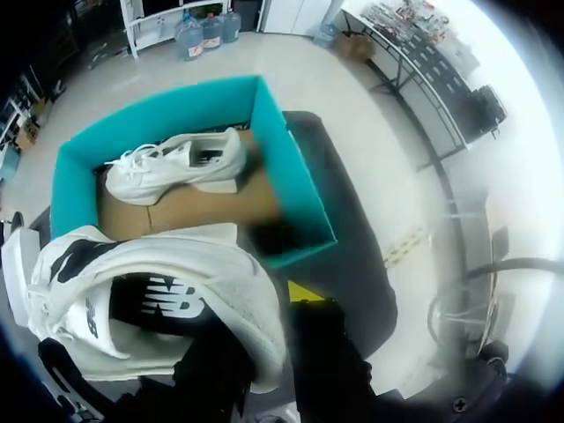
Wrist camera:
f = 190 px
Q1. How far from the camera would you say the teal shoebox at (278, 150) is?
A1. Approximately 27.9 centimeters

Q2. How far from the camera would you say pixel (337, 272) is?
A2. Approximately 36.7 centimeters

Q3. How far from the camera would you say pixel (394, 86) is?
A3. Approximately 174.7 centimeters

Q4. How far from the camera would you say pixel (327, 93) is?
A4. Approximately 149.6 centimeters

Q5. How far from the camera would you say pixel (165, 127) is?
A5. Approximately 27.7 centimeters

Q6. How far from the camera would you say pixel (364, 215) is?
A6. Approximately 41.2 centimeters

